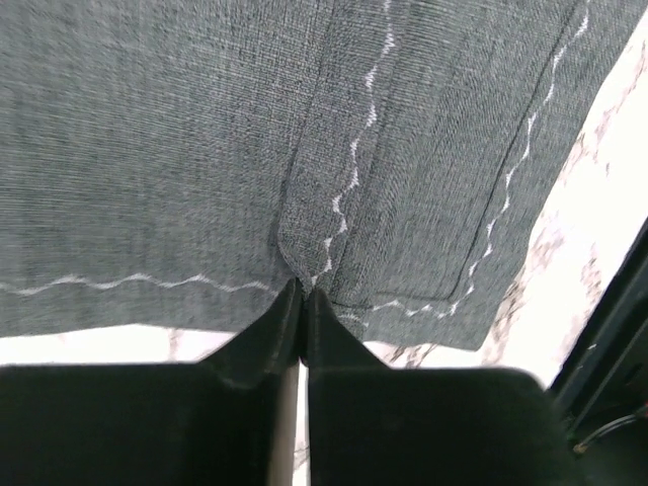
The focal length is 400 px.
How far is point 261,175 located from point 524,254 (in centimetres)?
12.6

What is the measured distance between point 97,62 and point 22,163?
42 millimetres

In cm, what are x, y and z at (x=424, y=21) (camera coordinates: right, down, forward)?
(3.3, -7.7, 13.3)

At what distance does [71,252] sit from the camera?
142 mm

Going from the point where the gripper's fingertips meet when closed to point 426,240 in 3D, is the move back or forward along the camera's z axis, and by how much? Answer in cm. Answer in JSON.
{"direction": "forward", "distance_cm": 2.3}

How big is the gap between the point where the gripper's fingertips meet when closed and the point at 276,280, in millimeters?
24

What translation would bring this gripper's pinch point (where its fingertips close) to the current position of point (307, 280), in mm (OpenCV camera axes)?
(-2, -5, 19)

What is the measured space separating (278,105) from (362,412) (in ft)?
0.403

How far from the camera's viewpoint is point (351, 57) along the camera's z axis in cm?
13.5

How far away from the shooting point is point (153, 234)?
148 millimetres

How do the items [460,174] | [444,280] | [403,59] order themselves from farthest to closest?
[444,280] > [460,174] > [403,59]

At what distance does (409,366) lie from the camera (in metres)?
0.202

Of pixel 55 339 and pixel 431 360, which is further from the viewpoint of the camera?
pixel 431 360

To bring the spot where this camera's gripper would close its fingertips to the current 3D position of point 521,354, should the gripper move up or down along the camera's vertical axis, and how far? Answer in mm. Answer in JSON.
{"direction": "down", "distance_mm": 39}

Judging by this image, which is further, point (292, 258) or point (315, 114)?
point (292, 258)

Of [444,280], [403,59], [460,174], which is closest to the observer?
[403,59]

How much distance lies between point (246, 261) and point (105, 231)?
52 mm

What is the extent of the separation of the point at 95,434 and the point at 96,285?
0.448 feet

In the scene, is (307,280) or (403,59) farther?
(307,280)

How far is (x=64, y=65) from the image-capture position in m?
0.122

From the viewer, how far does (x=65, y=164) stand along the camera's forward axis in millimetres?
132

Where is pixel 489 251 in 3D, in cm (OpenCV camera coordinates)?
(7.4, 0.2, 17.9)

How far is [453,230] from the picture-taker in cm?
17.2

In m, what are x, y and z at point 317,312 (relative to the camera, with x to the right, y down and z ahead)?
(-0.003, 0.018, 0.114)

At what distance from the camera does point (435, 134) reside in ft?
0.497

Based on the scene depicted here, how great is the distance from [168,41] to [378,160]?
8.1cm

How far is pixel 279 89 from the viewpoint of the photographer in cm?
13.5
